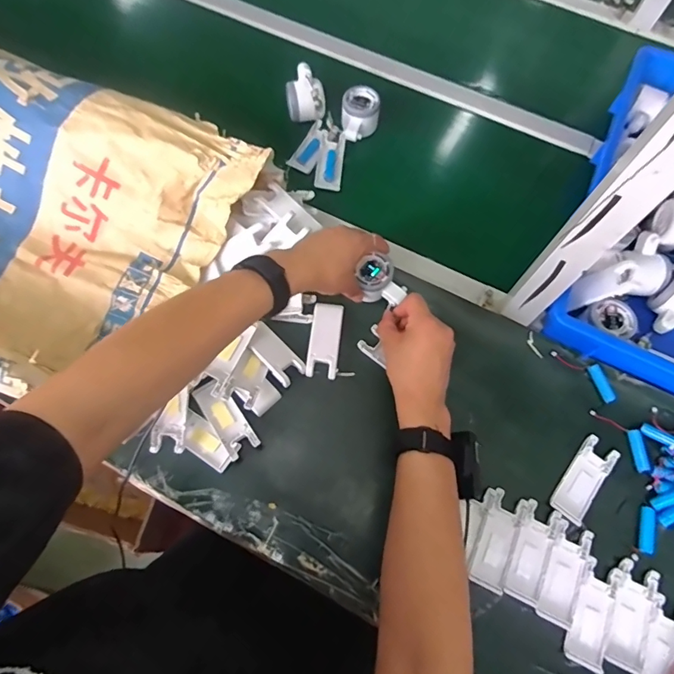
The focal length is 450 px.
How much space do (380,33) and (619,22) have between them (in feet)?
1.758

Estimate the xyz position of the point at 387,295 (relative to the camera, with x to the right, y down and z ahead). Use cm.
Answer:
(6.7, -5.6, 60.5)

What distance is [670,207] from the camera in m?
0.599

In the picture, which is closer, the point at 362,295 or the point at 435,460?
the point at 435,460

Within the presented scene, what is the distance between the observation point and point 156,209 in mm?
582

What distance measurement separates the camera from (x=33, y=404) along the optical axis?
12.45 inches

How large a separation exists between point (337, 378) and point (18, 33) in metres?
1.391

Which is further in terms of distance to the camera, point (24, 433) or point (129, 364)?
point (129, 364)

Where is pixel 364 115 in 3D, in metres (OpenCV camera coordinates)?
(0.043, -0.355, 0.722)

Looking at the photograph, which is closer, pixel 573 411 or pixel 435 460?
pixel 435 460

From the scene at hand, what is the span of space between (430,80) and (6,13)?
3.726 feet

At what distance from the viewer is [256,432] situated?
55.6 centimetres

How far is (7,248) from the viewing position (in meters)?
0.584

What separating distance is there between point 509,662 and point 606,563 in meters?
0.157

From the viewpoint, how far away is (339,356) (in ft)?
1.959

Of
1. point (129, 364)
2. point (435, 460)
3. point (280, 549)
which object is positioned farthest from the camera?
point (280, 549)

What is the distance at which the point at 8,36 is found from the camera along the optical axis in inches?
47.81

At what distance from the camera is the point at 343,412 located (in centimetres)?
57.8

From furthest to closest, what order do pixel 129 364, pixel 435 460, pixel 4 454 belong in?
pixel 435 460
pixel 129 364
pixel 4 454

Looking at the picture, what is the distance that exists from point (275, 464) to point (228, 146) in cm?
40.2

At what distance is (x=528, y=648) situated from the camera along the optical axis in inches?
19.16

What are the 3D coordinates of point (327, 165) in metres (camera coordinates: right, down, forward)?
(-0.015, -0.268, 0.704)

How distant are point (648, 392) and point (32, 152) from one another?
2.741ft
